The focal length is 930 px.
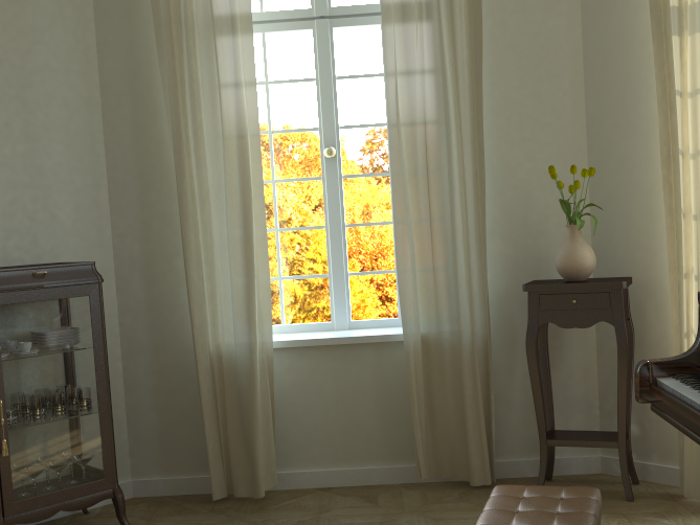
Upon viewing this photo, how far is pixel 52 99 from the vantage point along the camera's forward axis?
199 inches

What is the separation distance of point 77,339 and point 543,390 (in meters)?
2.47

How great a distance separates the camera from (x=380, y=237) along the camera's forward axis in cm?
552

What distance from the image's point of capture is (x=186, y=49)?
502 centimetres

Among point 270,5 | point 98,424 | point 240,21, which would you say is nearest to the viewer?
point 98,424

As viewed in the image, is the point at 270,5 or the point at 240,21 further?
the point at 270,5

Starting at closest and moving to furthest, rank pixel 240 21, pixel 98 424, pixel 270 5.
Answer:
pixel 98 424 → pixel 240 21 → pixel 270 5

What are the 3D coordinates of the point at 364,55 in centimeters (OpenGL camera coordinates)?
(9, 121, -548)

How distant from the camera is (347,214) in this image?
5.52 meters

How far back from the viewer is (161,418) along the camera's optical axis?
530 centimetres

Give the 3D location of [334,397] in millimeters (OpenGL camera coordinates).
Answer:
(-89, -770, -5255)

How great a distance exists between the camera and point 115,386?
5269 millimetres

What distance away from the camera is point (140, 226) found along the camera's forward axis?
5.26 m

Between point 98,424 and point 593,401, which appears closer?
point 98,424

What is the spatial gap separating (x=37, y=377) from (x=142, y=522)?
101 cm

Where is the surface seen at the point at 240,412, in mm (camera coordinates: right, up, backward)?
(-603, -825, -5078)

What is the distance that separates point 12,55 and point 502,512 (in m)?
3.55

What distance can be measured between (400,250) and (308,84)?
1.21 meters

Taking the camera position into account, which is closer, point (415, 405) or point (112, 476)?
point (112, 476)

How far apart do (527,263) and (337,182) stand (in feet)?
3.97

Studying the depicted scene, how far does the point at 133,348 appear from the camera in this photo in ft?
17.4

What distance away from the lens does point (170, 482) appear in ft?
17.4

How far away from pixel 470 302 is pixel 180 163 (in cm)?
173
